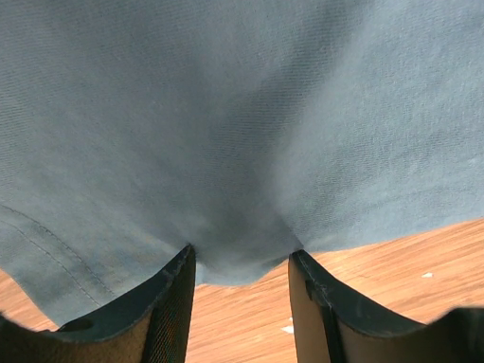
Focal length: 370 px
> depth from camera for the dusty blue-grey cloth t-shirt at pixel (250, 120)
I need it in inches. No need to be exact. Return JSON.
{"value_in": 4}
